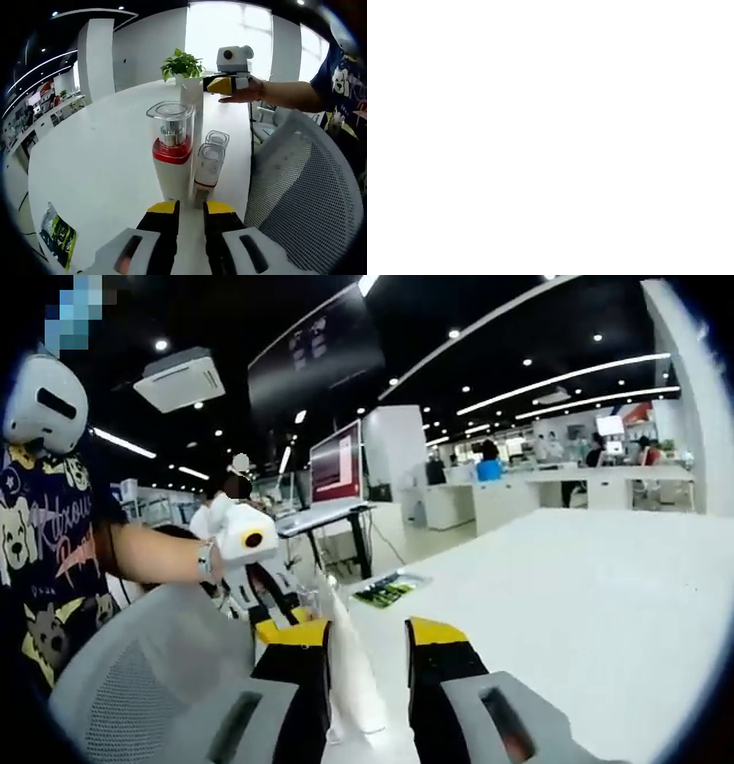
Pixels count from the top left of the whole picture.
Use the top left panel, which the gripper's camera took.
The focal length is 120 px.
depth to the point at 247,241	47 millimeters.
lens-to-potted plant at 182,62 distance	864 millimeters.
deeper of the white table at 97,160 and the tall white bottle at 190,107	The white table.
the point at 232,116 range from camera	506 millimeters.
